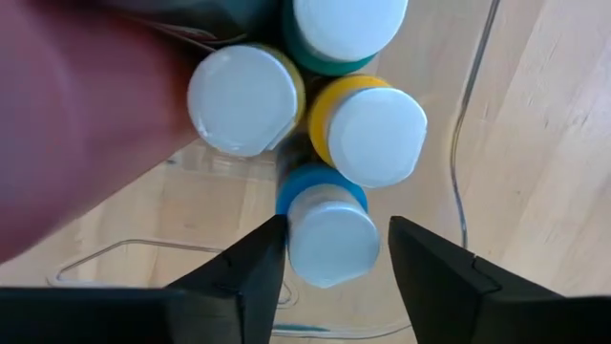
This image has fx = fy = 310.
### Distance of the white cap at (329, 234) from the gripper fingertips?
1.0 in

